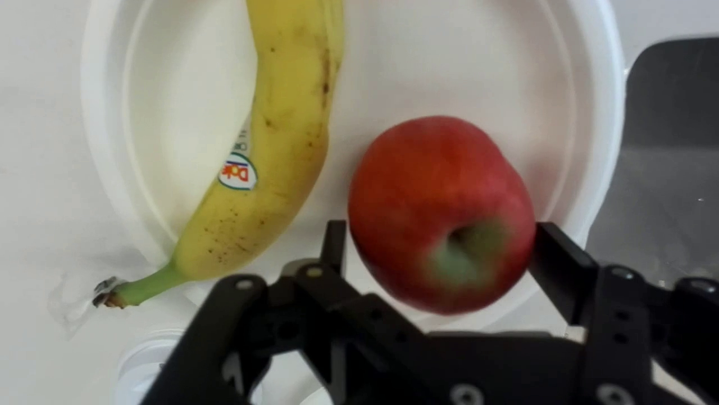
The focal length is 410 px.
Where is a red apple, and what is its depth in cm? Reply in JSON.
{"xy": [432, 169], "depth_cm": 13.6}
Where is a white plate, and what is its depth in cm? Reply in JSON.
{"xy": [449, 62], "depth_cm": 17.1}
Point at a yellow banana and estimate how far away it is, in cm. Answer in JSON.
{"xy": [292, 124], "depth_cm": 15.7}
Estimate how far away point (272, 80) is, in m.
0.151
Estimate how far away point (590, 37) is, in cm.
15.4
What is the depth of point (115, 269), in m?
0.225
